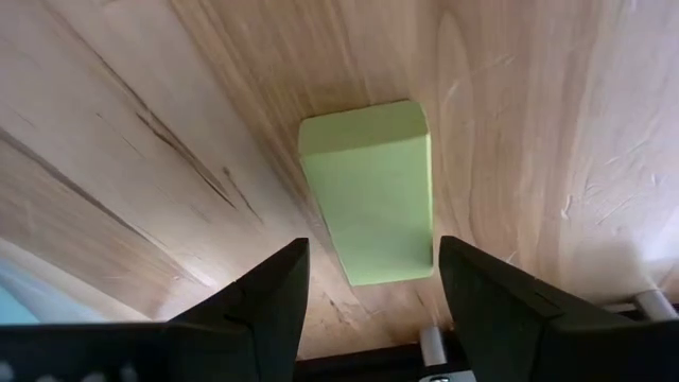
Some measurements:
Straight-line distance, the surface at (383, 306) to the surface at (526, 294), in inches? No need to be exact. The Euclidean distance from the surface at (383, 306) to the surface at (526, 294) measures 4 inches.
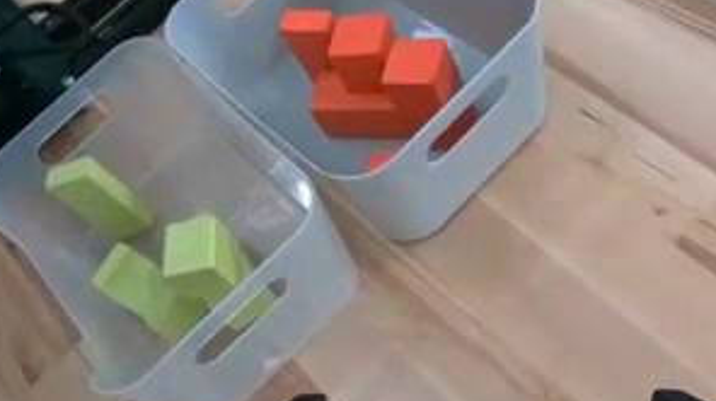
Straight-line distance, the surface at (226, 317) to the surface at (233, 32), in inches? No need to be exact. The Euclidean distance from the surface at (226, 317) to the surface at (233, 32) measures 8 inches.
